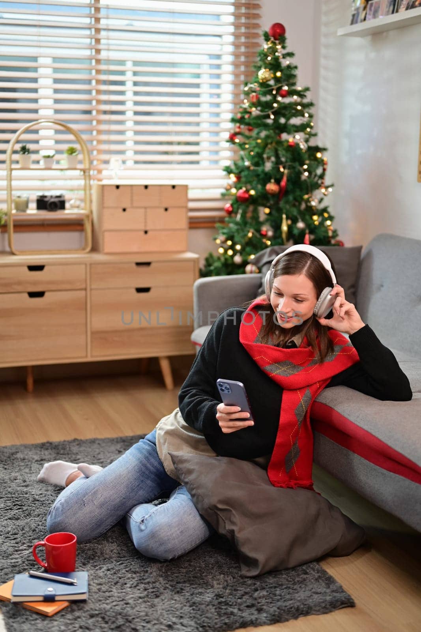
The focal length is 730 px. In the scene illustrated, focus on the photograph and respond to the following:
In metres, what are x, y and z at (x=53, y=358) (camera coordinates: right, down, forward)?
(-0.78, 0.21, 3.66)

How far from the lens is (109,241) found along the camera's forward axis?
378cm

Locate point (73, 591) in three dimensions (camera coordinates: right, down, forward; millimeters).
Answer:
(-349, 703, 1875)

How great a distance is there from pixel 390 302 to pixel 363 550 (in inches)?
50.3

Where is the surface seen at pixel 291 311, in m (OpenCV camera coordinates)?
(0.23, -0.01, 2.05)

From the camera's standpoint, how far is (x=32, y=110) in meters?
3.91

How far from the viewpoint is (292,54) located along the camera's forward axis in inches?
148

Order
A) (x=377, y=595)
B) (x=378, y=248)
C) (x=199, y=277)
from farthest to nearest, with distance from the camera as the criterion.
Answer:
1. (x=199, y=277)
2. (x=378, y=248)
3. (x=377, y=595)

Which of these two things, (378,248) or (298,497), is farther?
(378,248)

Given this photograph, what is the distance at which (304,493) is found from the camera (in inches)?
84.2

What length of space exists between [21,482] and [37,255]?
4.54 feet

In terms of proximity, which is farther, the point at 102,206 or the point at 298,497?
the point at 102,206

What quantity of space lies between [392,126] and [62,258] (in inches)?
69.9

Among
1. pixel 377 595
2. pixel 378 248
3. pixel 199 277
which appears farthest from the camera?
pixel 199 277

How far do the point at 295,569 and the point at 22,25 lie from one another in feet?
10.0

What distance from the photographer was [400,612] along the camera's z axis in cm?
188

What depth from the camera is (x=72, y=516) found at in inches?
83.4

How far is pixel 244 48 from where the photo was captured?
426cm

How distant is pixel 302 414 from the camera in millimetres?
2135

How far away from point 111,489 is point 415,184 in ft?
7.30

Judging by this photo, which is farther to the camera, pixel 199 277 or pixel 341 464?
pixel 199 277

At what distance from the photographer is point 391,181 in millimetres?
3736

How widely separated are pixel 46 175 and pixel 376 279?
185 centimetres
